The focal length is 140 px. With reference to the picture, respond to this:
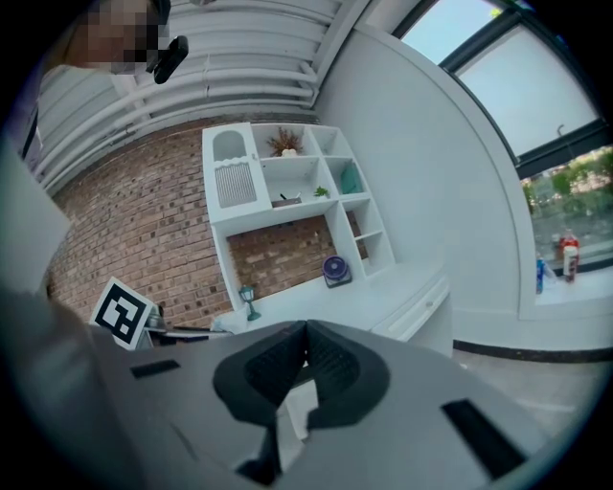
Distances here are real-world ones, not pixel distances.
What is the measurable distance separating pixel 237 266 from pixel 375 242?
0.949m

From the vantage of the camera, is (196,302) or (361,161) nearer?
(196,302)

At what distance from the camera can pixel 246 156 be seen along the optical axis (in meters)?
0.673

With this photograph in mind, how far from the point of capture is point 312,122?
1314mm

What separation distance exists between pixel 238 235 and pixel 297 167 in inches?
23.33

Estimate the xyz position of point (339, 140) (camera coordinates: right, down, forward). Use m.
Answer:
(0.249, -0.842, 0.991)

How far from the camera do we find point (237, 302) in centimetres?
59.5

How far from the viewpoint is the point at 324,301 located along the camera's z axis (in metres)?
0.686

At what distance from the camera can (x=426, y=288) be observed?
0.473 m

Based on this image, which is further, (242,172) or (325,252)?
(325,252)

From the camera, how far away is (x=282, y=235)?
989 millimetres

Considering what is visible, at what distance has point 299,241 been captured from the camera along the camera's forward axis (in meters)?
1.028

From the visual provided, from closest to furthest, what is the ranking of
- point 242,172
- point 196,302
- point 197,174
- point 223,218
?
point 223,218
point 242,172
point 196,302
point 197,174

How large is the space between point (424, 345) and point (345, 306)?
2.385 feet

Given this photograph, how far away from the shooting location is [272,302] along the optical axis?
808 millimetres

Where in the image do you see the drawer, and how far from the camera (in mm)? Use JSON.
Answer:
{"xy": [421, 307], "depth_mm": 450}

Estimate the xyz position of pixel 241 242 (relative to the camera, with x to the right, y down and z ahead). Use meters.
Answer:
(-0.430, -0.019, 0.888)

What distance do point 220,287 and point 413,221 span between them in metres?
1.272
